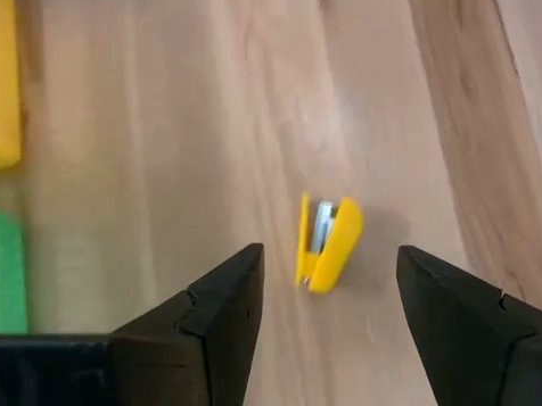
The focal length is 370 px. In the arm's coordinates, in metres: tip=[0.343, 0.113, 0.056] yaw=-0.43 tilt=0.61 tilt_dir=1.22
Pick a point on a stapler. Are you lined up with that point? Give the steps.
Stapler: pixel (326, 242)
Going straight down, the gripper lands at: (332, 276)
Offset right in the picture ≈ -0.003 m
Offset up in the picture ≈ 0.013 m
Picture right, in the arm's axes = (cos(yaw), sin(yaw)) = (cos(-0.43), sin(-0.43)) = (0.909, -0.417)
Picture up, in the arm's axes = (-sin(yaw), cos(yaw)) = (0.417, 0.909)
Move = offset right × picture right + offset up × picture up = -0.003 × (0.909, -0.417) + 0.013 × (0.417, 0.909) = (0.003, 0.013) m
New position = tip + move = (0.343, 0.113) + (0.003, 0.013) = (0.346, 0.126) m
Length of the move = √(0.003² + 0.013²) = 0.013 m
Lined up (within 0.02 m)? 0.013 < 0.02, so yes
